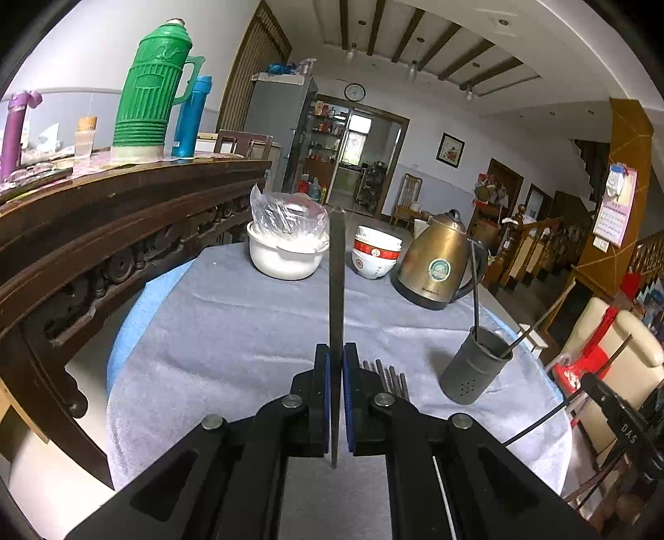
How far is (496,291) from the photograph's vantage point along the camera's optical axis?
2.699 metres

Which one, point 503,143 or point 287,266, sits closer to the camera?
point 287,266

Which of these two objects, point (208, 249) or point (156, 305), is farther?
point (208, 249)

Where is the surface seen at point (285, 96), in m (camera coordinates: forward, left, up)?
(2.199, 0.496, 2.060)

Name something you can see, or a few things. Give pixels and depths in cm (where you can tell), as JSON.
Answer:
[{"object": "brass kettle", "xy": [440, 262], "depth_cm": 52.8}, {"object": "carved wooden sideboard", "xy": [104, 233]}, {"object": "white bowl", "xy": [286, 260], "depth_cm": 47.9}]

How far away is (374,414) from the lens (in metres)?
0.074

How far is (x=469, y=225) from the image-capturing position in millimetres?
4470

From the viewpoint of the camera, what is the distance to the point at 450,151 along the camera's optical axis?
3882mm

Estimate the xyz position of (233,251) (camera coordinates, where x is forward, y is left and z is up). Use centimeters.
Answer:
(56.4, 22.8, 7.9)

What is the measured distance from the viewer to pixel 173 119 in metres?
1.260

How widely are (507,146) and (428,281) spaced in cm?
525.6

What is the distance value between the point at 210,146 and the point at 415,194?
12.466 feet

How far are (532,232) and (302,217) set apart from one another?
3.305m

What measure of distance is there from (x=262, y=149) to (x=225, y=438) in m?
1.652

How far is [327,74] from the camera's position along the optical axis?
3.340 m

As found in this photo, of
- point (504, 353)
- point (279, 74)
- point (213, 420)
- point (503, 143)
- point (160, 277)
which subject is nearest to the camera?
point (213, 420)

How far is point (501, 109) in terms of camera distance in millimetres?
2720

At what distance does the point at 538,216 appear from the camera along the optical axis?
423.7 cm
